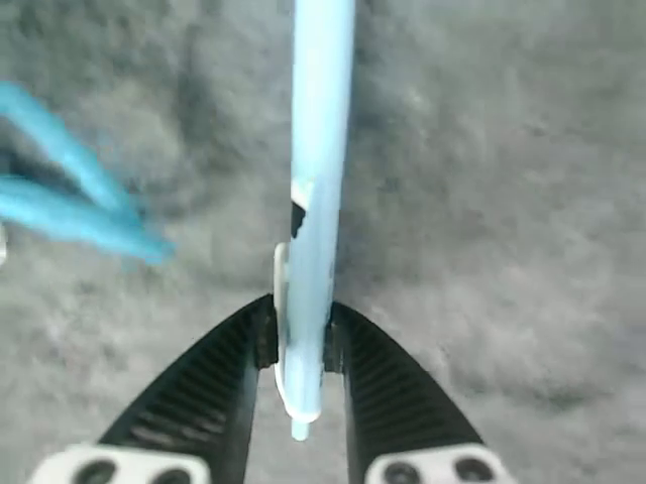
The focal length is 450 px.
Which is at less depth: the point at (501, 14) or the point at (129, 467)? point at (129, 467)
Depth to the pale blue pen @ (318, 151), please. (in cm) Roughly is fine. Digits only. 9
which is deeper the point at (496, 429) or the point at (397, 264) point at (496, 429)
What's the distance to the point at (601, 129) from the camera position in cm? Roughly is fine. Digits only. 10
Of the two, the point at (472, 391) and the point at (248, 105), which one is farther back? point at (472, 391)
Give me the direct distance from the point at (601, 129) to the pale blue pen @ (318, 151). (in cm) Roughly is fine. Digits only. 7
